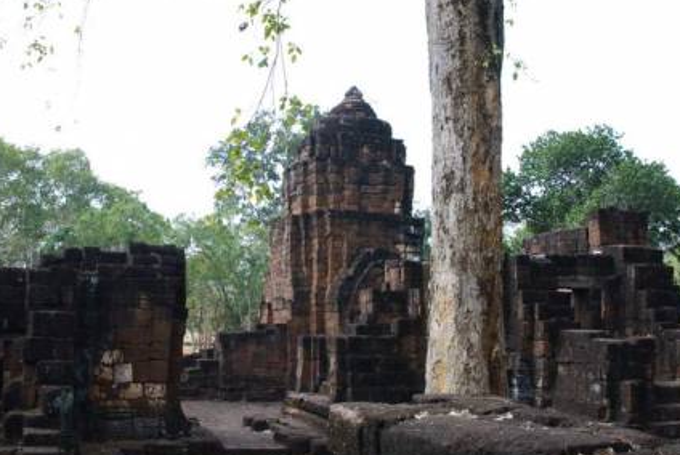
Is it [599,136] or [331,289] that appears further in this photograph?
[599,136]

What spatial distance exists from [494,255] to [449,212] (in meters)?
0.53

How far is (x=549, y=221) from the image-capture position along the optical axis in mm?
36718

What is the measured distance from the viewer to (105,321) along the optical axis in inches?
548

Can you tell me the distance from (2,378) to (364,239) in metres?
13.2

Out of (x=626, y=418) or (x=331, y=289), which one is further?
(x=331, y=289)

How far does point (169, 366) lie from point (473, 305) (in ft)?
24.7

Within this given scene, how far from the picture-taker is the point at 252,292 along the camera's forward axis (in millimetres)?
40656

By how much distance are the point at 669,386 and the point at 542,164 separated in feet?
73.7

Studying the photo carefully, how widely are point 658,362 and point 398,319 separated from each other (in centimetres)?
530

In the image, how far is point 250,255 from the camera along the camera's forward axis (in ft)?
134

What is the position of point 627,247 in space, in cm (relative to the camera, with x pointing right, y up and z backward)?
(639, -44, -2065)

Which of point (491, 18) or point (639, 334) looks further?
point (639, 334)

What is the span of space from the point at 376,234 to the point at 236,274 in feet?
52.3

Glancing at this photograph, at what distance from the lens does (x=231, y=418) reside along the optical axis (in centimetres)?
1977

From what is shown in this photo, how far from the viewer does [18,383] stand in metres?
12.9

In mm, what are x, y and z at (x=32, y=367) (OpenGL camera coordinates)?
(-4284, -1957, -12810)

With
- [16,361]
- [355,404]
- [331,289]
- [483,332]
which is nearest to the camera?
[355,404]

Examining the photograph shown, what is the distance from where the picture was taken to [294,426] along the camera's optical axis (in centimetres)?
1655

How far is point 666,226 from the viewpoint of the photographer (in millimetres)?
34944

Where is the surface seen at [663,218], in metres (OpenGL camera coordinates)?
(12.08, 0.34, -34.78)

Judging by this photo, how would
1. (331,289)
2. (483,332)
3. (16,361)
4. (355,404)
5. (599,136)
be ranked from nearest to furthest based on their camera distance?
(355,404)
(483,332)
(16,361)
(331,289)
(599,136)

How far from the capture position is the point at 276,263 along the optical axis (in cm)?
2661
